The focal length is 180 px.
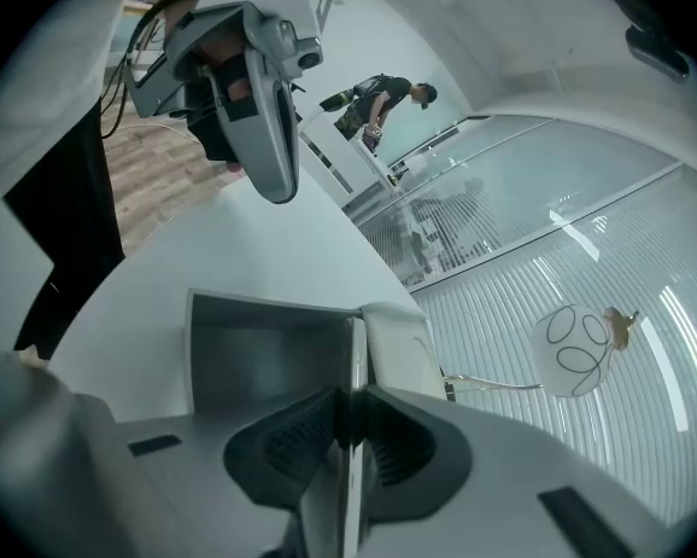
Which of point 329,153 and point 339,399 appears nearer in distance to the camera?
point 339,399

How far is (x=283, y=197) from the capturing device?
129 millimetres

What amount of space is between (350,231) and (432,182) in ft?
4.341

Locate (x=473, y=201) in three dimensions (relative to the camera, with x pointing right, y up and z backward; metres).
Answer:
(0.659, 0.424, -0.825)

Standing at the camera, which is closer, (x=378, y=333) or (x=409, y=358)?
(x=378, y=333)

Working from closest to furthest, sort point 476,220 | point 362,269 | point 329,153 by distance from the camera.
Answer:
1. point 362,269
2. point 329,153
3. point 476,220

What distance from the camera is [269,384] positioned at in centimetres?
11.8

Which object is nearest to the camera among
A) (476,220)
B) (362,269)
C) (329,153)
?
(362,269)

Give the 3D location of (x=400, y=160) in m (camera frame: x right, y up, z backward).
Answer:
(0.809, 1.865, -2.537)

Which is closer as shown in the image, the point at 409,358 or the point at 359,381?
the point at 359,381

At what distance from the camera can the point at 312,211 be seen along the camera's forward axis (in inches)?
11.00

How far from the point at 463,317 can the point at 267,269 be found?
59.2cm

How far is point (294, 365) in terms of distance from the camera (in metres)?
0.141

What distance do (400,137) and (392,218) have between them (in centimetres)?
197.8

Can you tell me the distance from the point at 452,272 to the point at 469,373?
0.371 m

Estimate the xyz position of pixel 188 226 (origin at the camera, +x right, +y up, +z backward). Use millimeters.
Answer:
(-132, 46, -121)

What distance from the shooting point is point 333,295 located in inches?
8.96

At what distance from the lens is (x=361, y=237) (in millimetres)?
390

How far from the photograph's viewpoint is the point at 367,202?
1706mm

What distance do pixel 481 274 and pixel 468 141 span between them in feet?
5.622

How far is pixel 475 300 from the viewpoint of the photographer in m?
0.530

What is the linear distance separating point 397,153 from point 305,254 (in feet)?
10.188

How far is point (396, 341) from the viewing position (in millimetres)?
151
